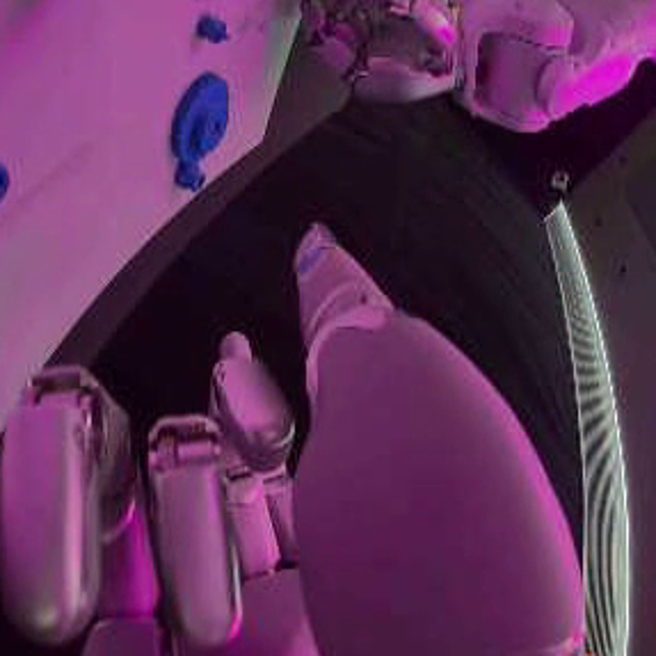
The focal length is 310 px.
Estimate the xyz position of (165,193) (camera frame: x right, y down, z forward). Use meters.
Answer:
(-0.139, -0.097, 0.240)

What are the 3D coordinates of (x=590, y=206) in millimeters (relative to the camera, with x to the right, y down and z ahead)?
(1782, -736, 1620)

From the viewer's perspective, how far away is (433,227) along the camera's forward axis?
1183 millimetres

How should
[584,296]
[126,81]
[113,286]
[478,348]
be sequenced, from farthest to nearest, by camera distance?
1. [584,296]
2. [478,348]
3. [113,286]
4. [126,81]

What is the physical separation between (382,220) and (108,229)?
38.21 inches

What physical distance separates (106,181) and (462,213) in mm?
1457

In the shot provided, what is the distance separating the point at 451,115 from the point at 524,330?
1.355m

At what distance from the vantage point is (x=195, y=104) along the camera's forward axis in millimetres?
195

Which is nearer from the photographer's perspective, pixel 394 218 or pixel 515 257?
pixel 394 218

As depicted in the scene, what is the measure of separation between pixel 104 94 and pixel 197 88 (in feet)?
0.275

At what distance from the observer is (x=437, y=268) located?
1.090 meters

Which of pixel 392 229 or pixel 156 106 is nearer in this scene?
pixel 156 106

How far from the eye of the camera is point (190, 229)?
0.337 metres

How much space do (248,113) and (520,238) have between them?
1759 millimetres

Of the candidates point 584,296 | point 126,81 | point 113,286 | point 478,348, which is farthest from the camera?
point 584,296

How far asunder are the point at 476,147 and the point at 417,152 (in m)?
0.774

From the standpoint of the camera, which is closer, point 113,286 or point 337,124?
point 113,286

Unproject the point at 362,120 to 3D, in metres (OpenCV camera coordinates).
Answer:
(0.153, -0.762, 1.300)

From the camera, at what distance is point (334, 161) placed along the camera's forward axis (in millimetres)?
1083

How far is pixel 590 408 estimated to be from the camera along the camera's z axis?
1114mm

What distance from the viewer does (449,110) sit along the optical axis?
1893 mm

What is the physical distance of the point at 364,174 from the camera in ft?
3.691

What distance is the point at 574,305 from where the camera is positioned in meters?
1.448
